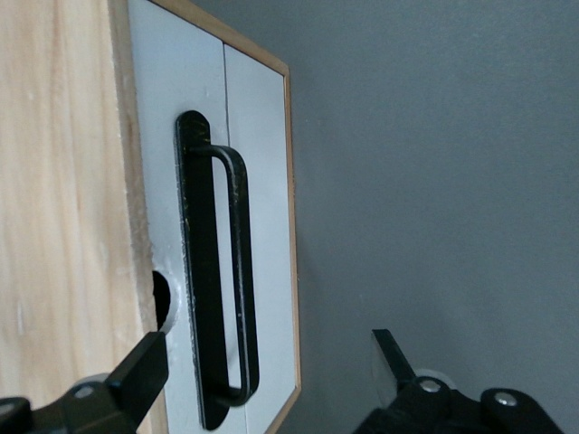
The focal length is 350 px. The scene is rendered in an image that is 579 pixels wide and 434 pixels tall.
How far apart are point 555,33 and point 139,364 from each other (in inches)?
13.75

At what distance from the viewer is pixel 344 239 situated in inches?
13.87

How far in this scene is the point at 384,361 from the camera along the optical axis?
0.129 meters

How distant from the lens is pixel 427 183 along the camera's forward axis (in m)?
0.315

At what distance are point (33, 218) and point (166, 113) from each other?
98 mm

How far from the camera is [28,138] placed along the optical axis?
7.50 inches

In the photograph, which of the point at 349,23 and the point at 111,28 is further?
the point at 349,23

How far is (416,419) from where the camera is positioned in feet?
0.283

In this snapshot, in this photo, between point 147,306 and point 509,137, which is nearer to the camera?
point 147,306

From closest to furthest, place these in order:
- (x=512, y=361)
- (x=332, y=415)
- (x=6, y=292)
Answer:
(x=6, y=292), (x=512, y=361), (x=332, y=415)

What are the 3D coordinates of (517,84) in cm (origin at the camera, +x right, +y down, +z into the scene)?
(18.1, -10.9, 27.8)

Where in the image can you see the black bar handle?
(227, 272)

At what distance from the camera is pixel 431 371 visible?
0.315m

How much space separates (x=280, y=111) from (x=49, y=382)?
0.278 metres

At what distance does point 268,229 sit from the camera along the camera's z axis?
0.317 m

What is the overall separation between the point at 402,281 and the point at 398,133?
0.458ft

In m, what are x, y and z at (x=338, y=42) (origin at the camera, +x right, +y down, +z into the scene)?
(0.043, -0.167, 0.326)

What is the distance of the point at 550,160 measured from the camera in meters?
0.277
